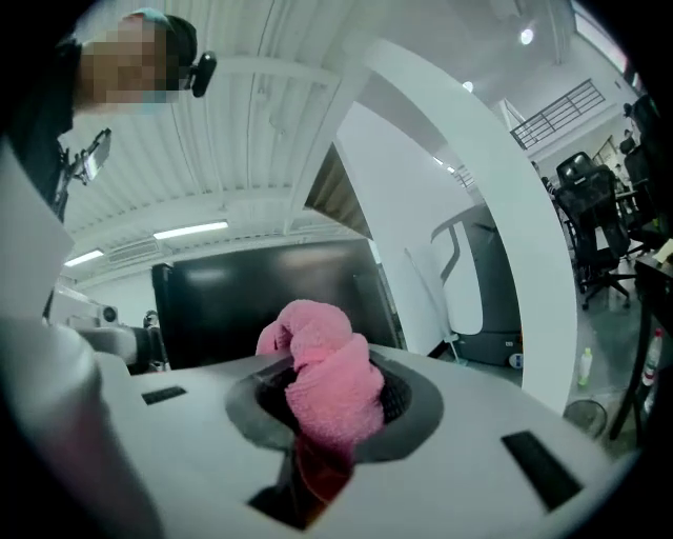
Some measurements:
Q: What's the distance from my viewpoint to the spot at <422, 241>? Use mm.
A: 1473
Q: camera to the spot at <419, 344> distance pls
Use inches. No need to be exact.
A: 44
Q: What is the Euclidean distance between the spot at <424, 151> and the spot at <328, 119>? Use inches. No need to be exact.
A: 95
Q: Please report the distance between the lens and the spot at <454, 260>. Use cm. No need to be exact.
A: 98
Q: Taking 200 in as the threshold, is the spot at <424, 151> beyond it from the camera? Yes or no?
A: No.
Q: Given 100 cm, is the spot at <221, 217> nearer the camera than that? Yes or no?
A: No.
